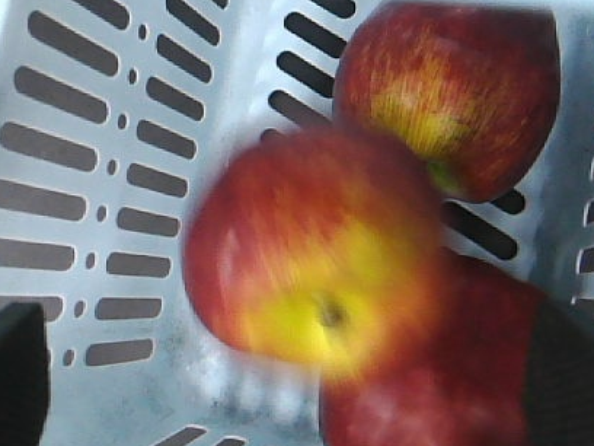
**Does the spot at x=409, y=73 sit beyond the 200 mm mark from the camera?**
yes

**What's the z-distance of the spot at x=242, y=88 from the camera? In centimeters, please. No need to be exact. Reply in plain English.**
In camera coordinates, the spot at x=242, y=88 has a depth of 32 cm.

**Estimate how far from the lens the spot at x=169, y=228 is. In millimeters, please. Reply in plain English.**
The spot at x=169, y=228 has a depth from the camera of 291 mm.

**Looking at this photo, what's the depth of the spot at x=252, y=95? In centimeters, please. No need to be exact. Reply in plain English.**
In camera coordinates, the spot at x=252, y=95 has a depth of 32 cm.

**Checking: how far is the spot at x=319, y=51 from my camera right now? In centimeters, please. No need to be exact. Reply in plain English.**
The camera sees the spot at x=319, y=51 at a depth of 32 cm.

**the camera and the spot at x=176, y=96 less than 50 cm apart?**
yes

